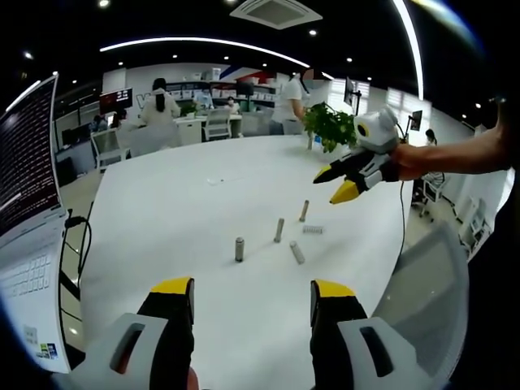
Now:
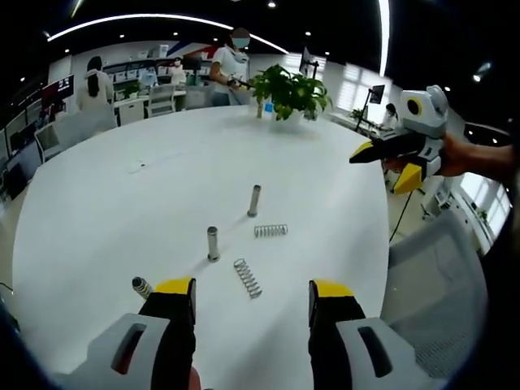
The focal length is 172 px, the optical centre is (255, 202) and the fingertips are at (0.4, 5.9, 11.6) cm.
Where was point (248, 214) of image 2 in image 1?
[299, 219]
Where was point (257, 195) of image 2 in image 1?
[306, 207]
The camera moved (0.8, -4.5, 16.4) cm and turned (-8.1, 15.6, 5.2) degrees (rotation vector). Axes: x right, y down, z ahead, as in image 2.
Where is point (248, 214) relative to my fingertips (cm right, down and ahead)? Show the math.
Match in image 1: (299, 219)
Lens distortion: small
Corrected for the turn = (299, 219) rotated by (8.1, -15.6, -5.2) degrees = (251, 193)
Shift in y = 193 - 214 = -21 px
Pixels from centre = 193 - 202 = -9 px
Depth = (focal length * move down - pixels from centre * move ahead) / shift = (172 * (-4.5) - (-9) * 16.4) / (-21) = (-774 - (-147.6)) / (-21) = -626.4 / (-21) = 29.8 cm
Right of the camera = (x - centre x) * depth / focal length = (248 - 255) * 29.8 / 172 = -1.2 cm
Down from the camera = (y - centre y) * depth / focal length = (214 - 202) * 29.8 / 172 = 2.1 cm
Offset = (right, down, depth) - fingertips = (-1.2, 2.1, 29.8) - (0.4, 5.9, 11.6) = (-1.6, -3.8, 18.2) cm
Would closing now pinch that exact spot? no
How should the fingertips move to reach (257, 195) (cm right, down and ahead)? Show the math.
Match in image 1: (306, 207)
Lens distortion: small
Corrected for the turn = (306, 207) rotated by (8.1, -15.6, -5.2) degrees = (257, 180)
Shift in y = 180 - 195 = -15 px
Pixels from centre = 180 - 202 = -22 px
Depth = (focal length * move down - pixels from centre * move ahead) / shift = (172 * (-4.5) - (-22) * 16.4) / (-15) = (-774 - (-360.8)) / (-15) = -413.2 / (-15) = 27.5 cm
Right of the camera = (x - centre x) * depth / focal length = (257 - 255) * 27.5 / 172 = 0.3 cm
Down from the camera = (y - centre y) * depth / focal length = (195 - 202) * 27.5 / 172 = -1.1 cm
Offset = (right, down, depth) - fingertips = (0.3, -1.1, 27.5) - (0.4, 5.9, 11.6) = (-0.1, -7.0, 15.9) cm
Would closing now pinch that exact spot? no
